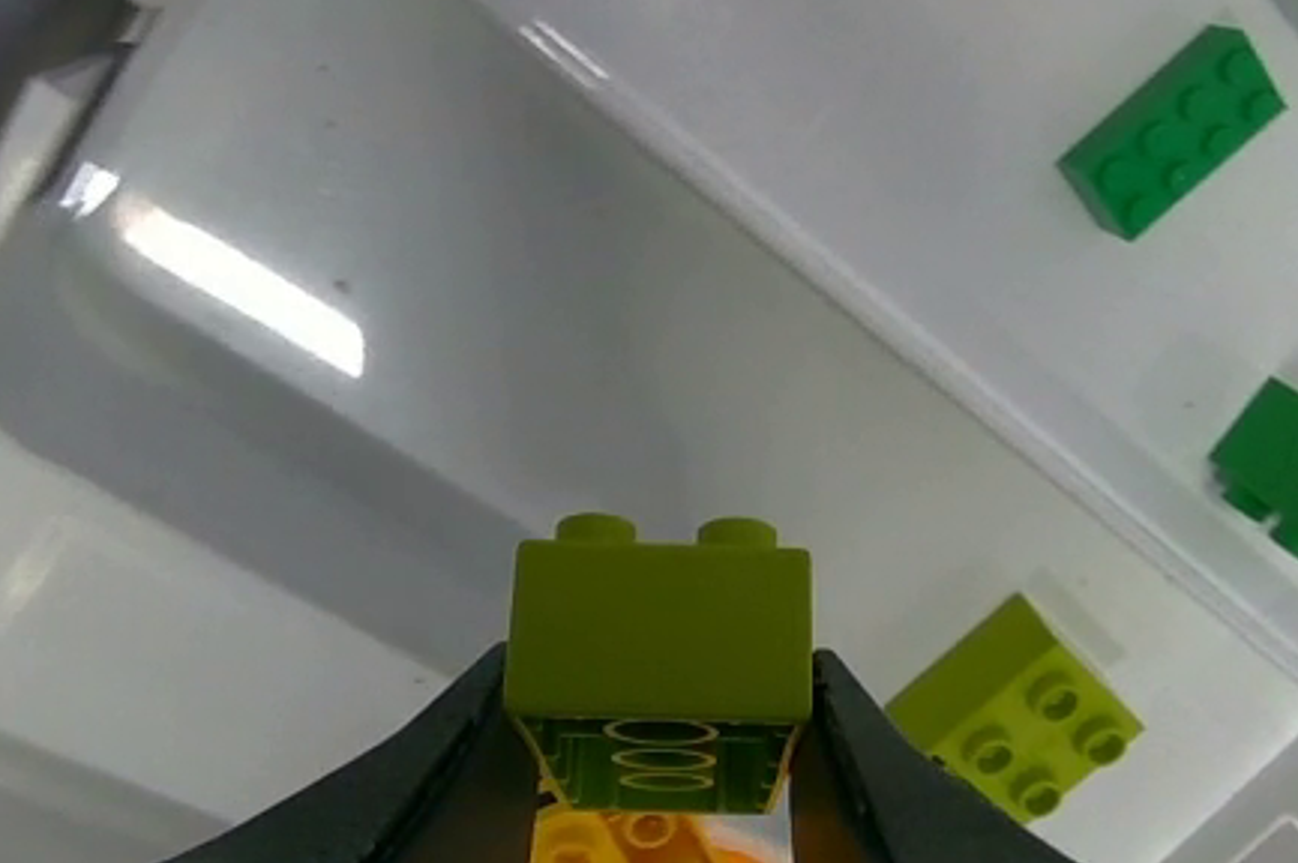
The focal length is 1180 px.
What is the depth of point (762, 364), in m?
0.20
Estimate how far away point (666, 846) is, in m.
0.23
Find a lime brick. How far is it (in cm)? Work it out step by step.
Pixel: (1014, 705)
Opposite edges: (950, 649), (1075, 786)
Span in pixels = sqrt((1075 - 950)^2 + (786 - 649)^2) = 185 px
Physical span: about 3.7 cm
Depth = focal length * physical span / span in pixels = 1180 * 3.7 / 185 = 23.6 cm
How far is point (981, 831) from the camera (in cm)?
8.7
